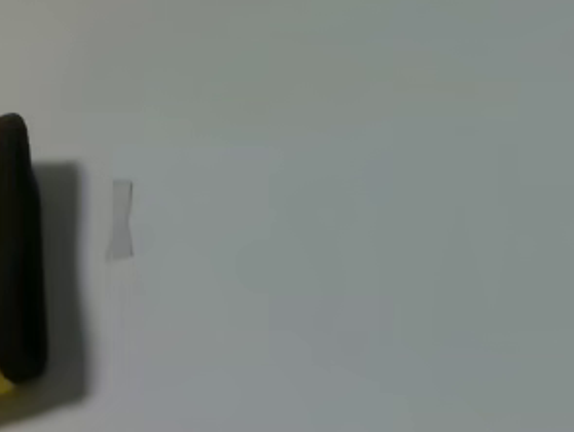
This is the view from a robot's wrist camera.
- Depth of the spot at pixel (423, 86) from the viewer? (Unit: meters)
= 0.47
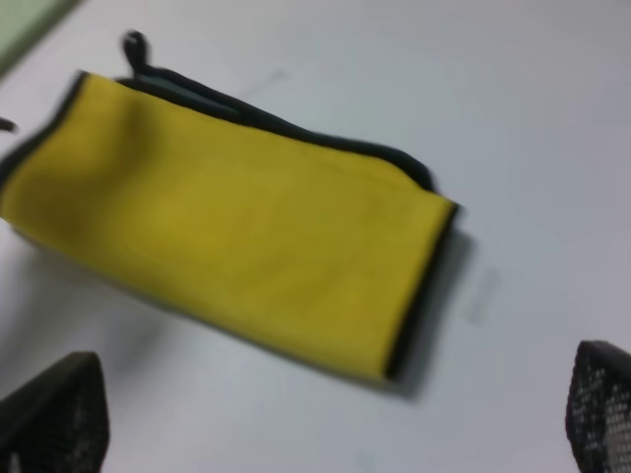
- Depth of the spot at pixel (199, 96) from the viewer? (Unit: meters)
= 0.43
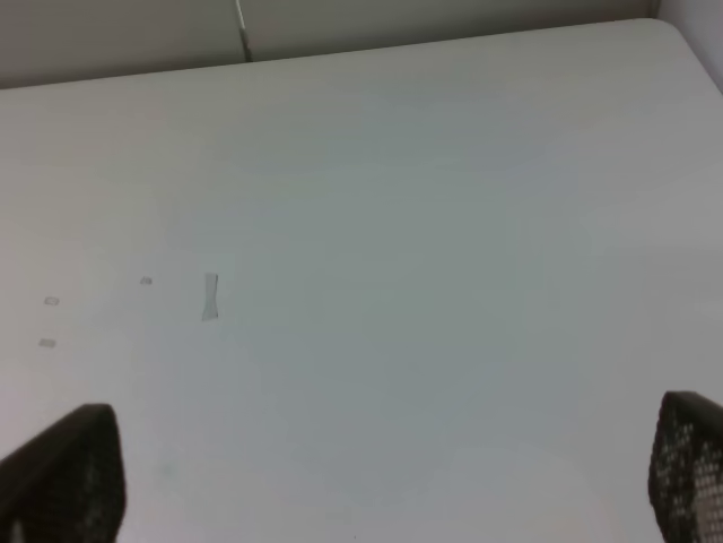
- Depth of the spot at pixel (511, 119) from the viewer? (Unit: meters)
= 0.53
